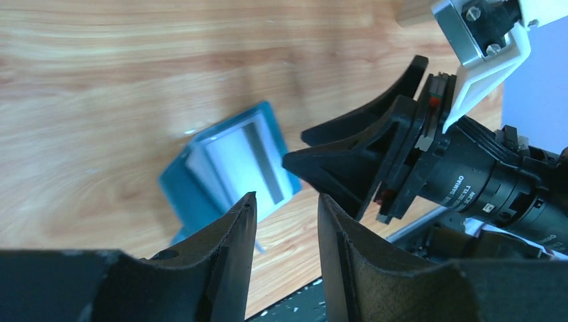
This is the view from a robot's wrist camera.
Report the depth value at the spot at (287, 239). Measure in mm. about 326 mm
Tell me: the spot at (87, 94) or the spot at (151, 184), which is nearer the camera? the spot at (87, 94)
From where the camera sits, does the spot at (166, 233) lie nearer than the spot at (530, 149)? no
What's the depth of the spot at (134, 254) in this frame? Measure in mm. about 243 mm
What distance separates the spot at (532, 176) from the camera? Measure in mm. about 163 mm
Based on this photo, what's the distance between the spot at (532, 176) and the spot at (134, 254)? Measure in mm. about 289 mm
